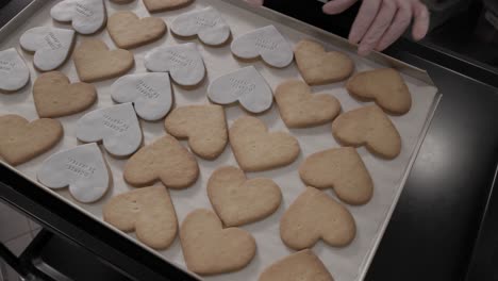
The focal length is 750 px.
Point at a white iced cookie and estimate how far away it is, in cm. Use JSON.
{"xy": [77, 172], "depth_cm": 73.1}
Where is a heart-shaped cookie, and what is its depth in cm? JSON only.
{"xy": [214, 244], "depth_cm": 69.4}
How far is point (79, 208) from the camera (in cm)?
69.8
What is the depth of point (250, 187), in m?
0.727
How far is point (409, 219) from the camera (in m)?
0.732
